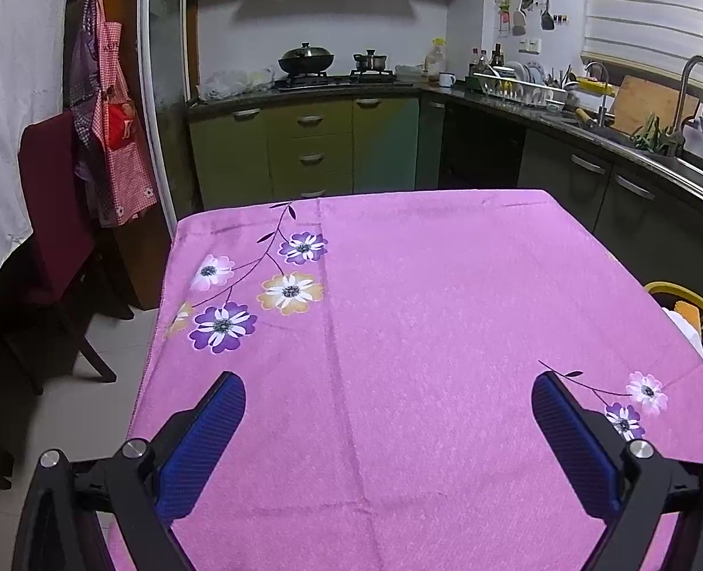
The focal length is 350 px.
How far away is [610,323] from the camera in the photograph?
0.31 metres

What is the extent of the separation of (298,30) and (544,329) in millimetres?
2260

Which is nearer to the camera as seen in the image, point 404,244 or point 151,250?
point 404,244

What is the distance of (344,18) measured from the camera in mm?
1772

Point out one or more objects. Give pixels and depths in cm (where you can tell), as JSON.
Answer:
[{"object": "dark red chair", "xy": [51, 203]}, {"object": "pink flowered tablecloth", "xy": [420, 304], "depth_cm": 35.4}, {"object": "apron", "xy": [112, 124], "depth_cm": 87.3}]

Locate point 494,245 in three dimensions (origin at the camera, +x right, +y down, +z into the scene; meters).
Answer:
(0.191, -0.054, 0.437)

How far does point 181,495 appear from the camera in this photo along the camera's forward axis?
67 mm

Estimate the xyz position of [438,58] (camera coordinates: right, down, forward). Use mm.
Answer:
(580, -1622, 2049)

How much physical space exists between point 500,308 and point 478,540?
23.7cm

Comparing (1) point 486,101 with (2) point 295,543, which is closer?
(2) point 295,543

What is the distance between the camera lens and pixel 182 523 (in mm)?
179

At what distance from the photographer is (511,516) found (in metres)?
0.17

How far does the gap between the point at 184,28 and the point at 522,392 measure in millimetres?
2133

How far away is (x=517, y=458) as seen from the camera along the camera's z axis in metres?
0.21

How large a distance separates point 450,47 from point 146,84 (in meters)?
2.00

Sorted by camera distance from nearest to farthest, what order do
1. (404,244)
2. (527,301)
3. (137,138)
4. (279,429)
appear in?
(279,429), (527,301), (404,244), (137,138)

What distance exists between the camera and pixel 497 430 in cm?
23.2

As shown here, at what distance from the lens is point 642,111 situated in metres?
0.90
